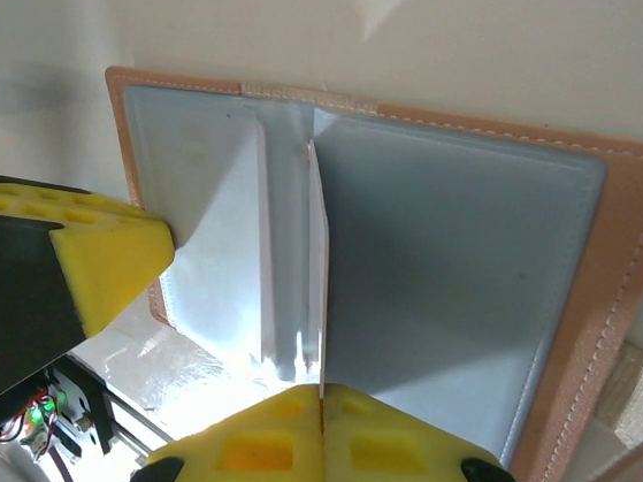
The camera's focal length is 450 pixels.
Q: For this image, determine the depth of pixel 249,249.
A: 5.4 in
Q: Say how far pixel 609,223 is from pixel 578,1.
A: 1.5 in
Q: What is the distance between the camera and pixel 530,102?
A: 3.4 in
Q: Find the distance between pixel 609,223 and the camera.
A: 3.2 in
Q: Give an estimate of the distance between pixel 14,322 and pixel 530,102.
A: 5.6 in
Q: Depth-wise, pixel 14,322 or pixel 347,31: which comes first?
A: pixel 347,31
